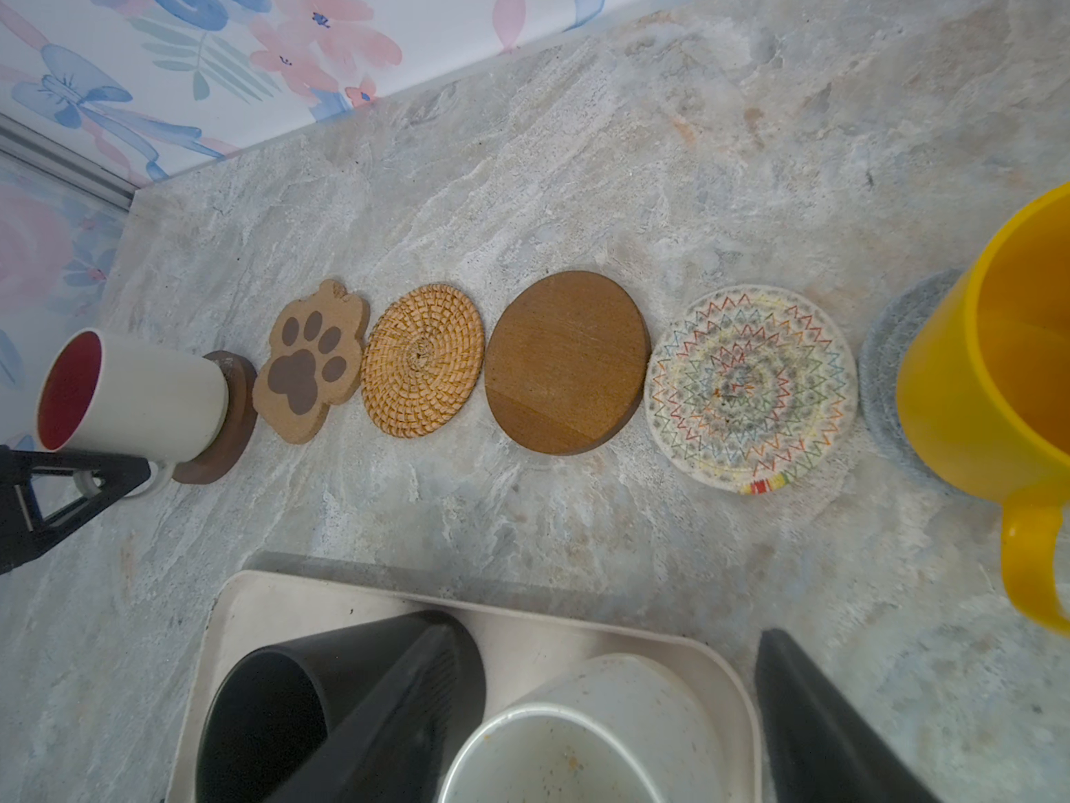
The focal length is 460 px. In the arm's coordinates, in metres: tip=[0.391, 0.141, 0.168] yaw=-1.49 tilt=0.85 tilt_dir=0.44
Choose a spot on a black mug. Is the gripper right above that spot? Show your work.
Black mug: at (266, 715)
Spot straight below the gripper: (711, 593)
Gap right in the image ≈ -0.193 m
Gap up in the image ≈ -0.049 m
Image right, in the arm's axes = (cos(yaw), sin(yaw)) = (cos(-1.49), sin(-1.49)) = (0.081, -0.997)
Image up, in the arm's axes = (-sin(yaw), cos(yaw)) = (0.997, 0.081)
Move = gap right × image right + gap up × image up = -0.193 × (0.081, -0.997) + (-0.049) × (0.997, 0.081) = (-0.064, 0.188) m
Target = tip + move = (0.391, 0.141) + (-0.064, 0.188) = (0.327, 0.329) m
Distance to move = √((-0.064)² + 0.188²) = 0.199 m
Lined up (within 0.02 m)? 0.199 ≥ 0.02, so no
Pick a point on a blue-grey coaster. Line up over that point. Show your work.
Blue-grey coaster: at (881, 364)
Spot straight below the gripper: (711, 593)
Gap right in the image ≈ 0.090 m
Gap up in the image ≈ 0.098 m
Image right, in the arm's axes = (cos(yaw), sin(yaw)) = (cos(-1.49), sin(-1.49)) = (0.081, -0.997)
Image up, in the arm's axes = (-sin(yaw), cos(yaw)) = (0.997, 0.081)
Move = gap right × image right + gap up × image up = 0.090 × (0.081, -0.997) + 0.098 × (0.997, 0.081) = (0.105, -0.082) m
Target = tip + move = (0.391, 0.141) + (0.105, -0.082) = (0.496, 0.059) m
Distance to move = √(0.105² + (-0.082)²) = 0.133 m
Lined up before the move (within 0.02 m)? 0.133 ≥ 0.02, so no
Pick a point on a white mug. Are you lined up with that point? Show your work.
White mug: at (159, 395)
Spot straight below the gripper: (711, 593)
Gap right in the image ≈ -0.379 m
Gap up in the image ≈ 0.122 m
Image right, in the arm's axes = (cos(yaw), sin(yaw)) = (cos(-1.49), sin(-1.49)) = (0.081, -0.997)
Image up, in the arm's axes = (-sin(yaw), cos(yaw)) = (0.997, 0.081)
Move = gap right × image right + gap up × image up = -0.379 × (0.081, -0.997) + 0.122 × (0.997, 0.081) = (0.091, 0.388) m
Target = tip + move = (0.391, 0.141) + (0.091, 0.388) = (0.482, 0.529) m
Distance to move = √(0.091² + 0.388²) = 0.399 m
Lined up (within 0.02 m)? 0.399 ≥ 0.02, so no
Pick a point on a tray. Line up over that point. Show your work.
Tray: at (280, 598)
Spot straight below the gripper: (711, 593)
Gap right in the image ≈ -0.301 m
Gap up in the image ≈ -0.011 m
Image right, in the arm's axes = (cos(yaw), sin(yaw)) = (cos(-1.49), sin(-1.49)) = (0.081, -0.997)
Image up, in the arm's axes = (-sin(yaw), cos(yaw)) = (0.997, 0.081)
Move = gap right × image right + gap up × image up = -0.301 × (0.081, -0.997) + (-0.011) × (0.997, 0.081) = (-0.035, 0.299) m
Target = tip + move = (0.391, 0.141) + (-0.035, 0.299) = (0.356, 0.440) m
Distance to move = √((-0.035)² + 0.299²) = 0.301 m
Lined up before the move (within 0.02 m)? 0.301 ≥ 0.02, so no
